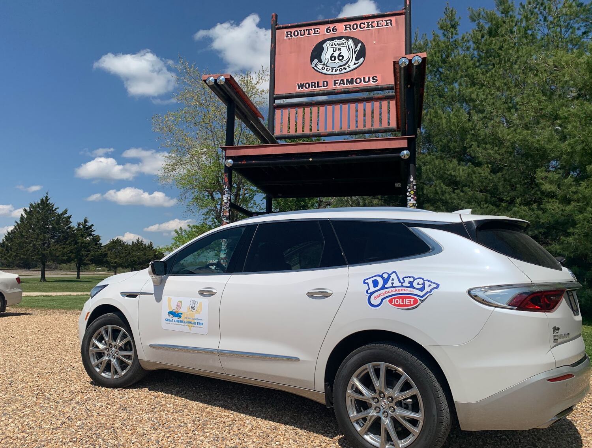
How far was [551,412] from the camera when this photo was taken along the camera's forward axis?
2.49 m

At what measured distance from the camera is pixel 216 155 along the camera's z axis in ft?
78.1

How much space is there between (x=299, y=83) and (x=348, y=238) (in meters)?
6.31

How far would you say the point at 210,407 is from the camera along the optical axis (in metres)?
3.74

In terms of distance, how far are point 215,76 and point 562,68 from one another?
333 inches

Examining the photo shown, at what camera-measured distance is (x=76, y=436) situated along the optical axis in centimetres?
315

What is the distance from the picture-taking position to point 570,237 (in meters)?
9.52

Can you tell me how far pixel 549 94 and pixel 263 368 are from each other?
11336 mm

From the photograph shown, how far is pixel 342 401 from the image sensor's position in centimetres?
290

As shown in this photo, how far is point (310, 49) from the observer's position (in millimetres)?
8820

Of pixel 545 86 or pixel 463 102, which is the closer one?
pixel 545 86

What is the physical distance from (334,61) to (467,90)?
6539mm

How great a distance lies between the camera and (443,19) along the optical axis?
1628cm

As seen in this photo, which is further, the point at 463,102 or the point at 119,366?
the point at 463,102

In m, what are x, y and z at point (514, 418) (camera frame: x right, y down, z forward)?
(1.25, 1.11, 2.48)

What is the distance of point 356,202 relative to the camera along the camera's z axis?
19.8m

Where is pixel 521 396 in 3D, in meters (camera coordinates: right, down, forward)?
(1.27, 0.97, 2.44)

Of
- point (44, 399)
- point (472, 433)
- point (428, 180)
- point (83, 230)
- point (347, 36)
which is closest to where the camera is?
point (472, 433)

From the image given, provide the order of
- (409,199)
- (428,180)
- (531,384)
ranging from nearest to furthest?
(531,384)
(409,199)
(428,180)

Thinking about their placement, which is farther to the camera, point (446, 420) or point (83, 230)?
point (83, 230)

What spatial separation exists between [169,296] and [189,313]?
31cm

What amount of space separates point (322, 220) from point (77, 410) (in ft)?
8.56

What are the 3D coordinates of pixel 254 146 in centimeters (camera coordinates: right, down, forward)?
(-65, -122, 683)
